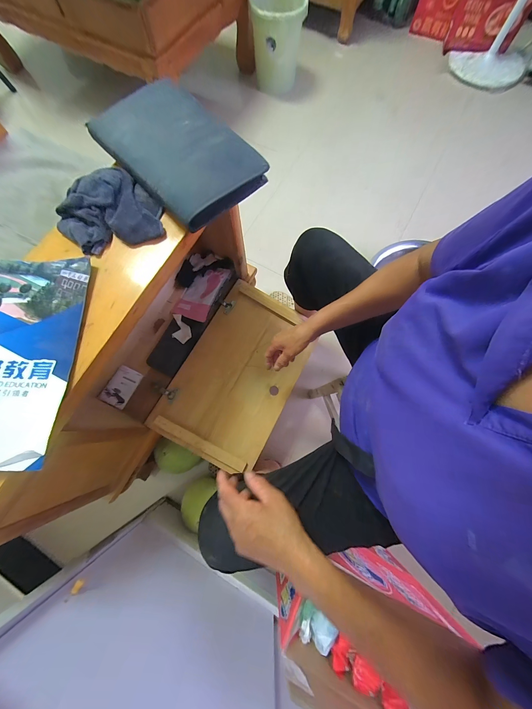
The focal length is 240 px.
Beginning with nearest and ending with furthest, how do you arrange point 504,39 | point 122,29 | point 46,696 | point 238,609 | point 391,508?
point 391,508 < point 46,696 < point 238,609 < point 122,29 < point 504,39

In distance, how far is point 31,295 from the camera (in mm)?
348

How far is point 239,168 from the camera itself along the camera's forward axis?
369 millimetres

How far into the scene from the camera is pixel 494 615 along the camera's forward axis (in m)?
0.160

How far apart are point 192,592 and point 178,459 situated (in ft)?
0.959

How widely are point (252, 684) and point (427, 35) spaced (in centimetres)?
274.0

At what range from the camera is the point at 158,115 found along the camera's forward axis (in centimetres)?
38.5

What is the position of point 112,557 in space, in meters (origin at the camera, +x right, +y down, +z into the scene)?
(-0.310, 0.410, 0.487)

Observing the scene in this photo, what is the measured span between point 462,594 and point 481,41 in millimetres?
2373

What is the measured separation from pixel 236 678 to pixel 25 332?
2.216 feet

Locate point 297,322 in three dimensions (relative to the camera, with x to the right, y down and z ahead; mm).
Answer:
(94, -94, 710)

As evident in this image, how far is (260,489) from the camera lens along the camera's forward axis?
0.314m

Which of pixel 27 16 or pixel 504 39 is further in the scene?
pixel 504 39

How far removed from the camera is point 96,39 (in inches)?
38.05

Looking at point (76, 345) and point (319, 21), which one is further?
point (319, 21)

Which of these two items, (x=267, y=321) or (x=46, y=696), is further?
(x=267, y=321)

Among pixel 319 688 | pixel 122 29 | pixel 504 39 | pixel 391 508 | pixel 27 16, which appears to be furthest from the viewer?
pixel 504 39

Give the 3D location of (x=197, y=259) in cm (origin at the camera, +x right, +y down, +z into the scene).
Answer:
(-20.1, -27.8, 70.9)

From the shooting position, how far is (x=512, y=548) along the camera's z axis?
0.146m

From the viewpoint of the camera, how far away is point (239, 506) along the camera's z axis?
28.9 centimetres

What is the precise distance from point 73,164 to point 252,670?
1.249m

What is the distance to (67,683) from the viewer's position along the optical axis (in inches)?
11.99

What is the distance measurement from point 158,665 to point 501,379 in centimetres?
62.2
